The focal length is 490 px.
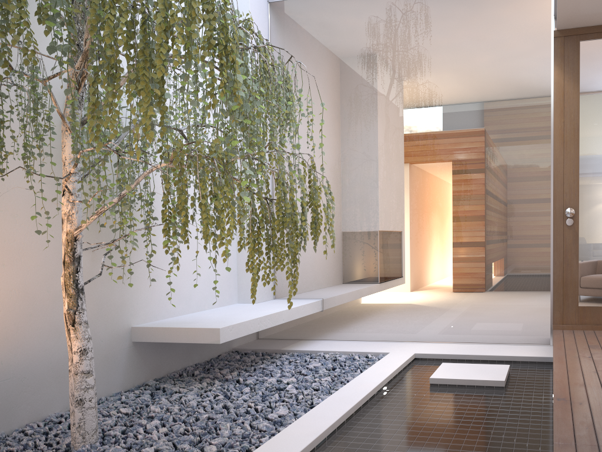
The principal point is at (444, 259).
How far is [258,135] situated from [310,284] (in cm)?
251

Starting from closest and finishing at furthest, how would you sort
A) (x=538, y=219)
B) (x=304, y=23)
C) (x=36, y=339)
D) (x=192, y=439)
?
(x=192, y=439) → (x=36, y=339) → (x=538, y=219) → (x=304, y=23)

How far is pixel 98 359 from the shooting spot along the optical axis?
310cm

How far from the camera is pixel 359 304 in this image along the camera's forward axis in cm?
453

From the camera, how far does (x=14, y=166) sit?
262cm

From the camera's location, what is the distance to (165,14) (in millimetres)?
1561

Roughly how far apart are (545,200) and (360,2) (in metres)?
2.44

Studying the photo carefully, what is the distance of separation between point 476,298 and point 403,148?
58.1 inches

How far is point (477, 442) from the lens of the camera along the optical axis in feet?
7.75

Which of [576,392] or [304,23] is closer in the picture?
[576,392]

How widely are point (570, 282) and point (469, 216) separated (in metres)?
1.02

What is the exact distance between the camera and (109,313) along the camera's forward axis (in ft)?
10.4

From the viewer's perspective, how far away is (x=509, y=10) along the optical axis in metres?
4.12

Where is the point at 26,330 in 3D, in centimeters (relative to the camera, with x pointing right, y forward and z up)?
(-223, 268, -38)

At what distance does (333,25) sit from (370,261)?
7.12ft

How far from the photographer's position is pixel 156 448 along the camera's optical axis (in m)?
2.31

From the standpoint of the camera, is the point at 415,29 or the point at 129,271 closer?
the point at 129,271

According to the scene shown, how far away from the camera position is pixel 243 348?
438 cm

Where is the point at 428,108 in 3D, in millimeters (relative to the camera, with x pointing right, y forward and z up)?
(-129, 4310, 1314)

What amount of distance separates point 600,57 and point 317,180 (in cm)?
266

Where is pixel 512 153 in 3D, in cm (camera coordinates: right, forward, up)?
(60, 417, 89)

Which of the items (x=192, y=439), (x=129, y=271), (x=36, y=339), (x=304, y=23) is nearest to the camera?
(x=192, y=439)

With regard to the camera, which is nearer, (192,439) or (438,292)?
(192,439)
